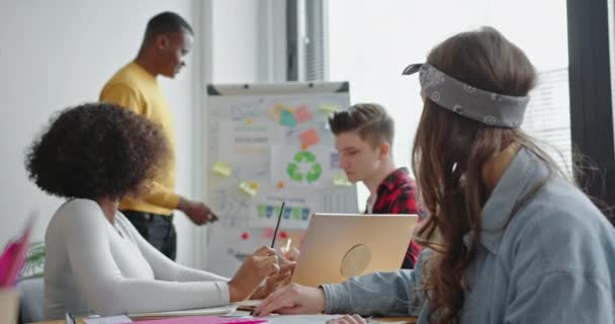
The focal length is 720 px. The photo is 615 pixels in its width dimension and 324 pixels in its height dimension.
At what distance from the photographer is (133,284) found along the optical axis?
1.59 metres

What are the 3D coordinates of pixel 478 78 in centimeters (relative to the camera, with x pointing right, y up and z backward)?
(27, 13, -114)

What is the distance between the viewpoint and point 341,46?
12.7ft

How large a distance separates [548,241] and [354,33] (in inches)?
114

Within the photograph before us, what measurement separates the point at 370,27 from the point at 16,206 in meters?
1.89

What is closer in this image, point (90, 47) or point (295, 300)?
point (295, 300)

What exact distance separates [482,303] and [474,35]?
0.42 meters

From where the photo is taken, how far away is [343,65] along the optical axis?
385 cm

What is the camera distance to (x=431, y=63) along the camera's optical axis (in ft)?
3.94

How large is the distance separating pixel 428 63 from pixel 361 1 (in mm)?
2611

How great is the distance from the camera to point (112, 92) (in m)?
2.94

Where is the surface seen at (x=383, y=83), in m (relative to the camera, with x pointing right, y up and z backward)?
(0.38, 0.39, -3.54)

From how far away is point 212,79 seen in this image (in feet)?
12.7

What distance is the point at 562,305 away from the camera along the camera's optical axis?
97 cm

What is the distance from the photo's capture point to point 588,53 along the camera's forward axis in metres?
2.40

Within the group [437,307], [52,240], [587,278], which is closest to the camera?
[587,278]

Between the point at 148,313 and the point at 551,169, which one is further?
the point at 148,313

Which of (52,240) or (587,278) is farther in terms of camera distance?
(52,240)

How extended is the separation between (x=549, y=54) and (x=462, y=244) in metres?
1.73

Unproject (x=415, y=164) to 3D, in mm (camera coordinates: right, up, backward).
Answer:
(184, -4, -1222)

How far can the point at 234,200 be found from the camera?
344 centimetres

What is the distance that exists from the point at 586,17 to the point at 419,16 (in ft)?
3.57

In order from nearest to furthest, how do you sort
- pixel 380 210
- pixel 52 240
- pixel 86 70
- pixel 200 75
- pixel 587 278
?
pixel 587 278, pixel 52 240, pixel 380 210, pixel 86 70, pixel 200 75
